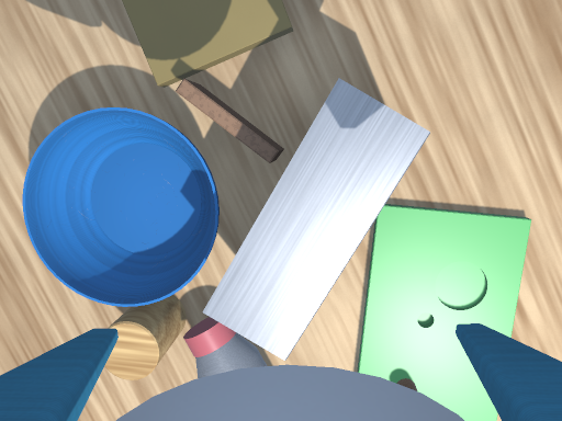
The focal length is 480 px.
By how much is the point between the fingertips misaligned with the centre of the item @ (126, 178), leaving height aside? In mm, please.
103
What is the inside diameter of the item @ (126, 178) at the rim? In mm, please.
108
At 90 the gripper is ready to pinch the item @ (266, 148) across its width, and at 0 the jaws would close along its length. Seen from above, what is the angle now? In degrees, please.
38
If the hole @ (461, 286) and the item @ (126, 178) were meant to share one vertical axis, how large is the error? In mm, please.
202
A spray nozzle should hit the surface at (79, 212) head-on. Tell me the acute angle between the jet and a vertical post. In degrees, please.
56
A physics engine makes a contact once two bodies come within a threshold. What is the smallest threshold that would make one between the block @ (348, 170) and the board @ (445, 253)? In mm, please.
12
